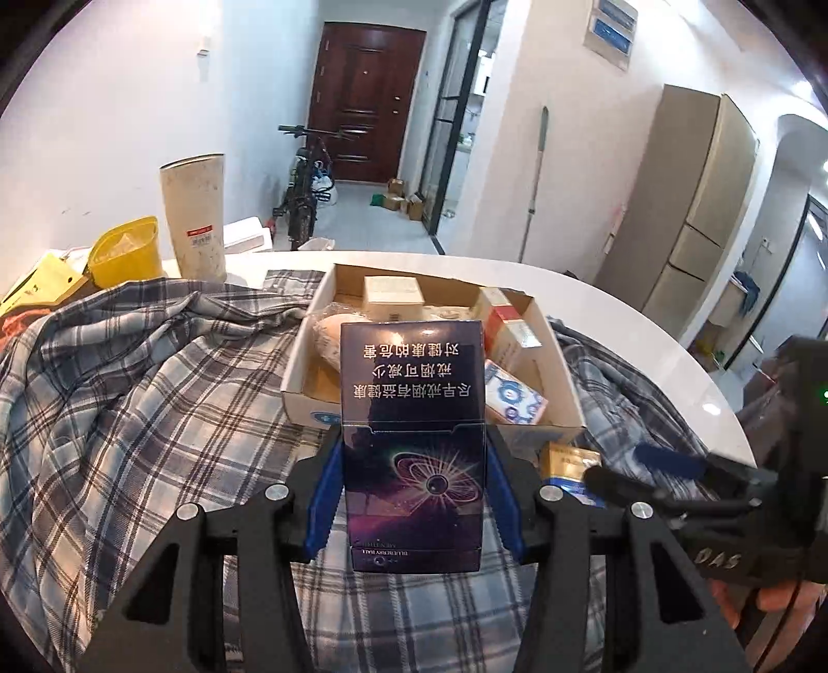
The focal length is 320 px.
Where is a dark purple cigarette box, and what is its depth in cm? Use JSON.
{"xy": [412, 394], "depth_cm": 10.4}
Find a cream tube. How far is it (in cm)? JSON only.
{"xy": [194, 218], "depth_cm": 27.4}
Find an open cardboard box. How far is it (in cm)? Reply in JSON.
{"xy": [298, 373], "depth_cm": 23.5}
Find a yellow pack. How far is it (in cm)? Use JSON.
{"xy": [570, 461], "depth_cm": 22.1}
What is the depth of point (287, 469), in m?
0.20
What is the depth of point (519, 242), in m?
1.57
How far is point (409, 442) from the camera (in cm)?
10.2
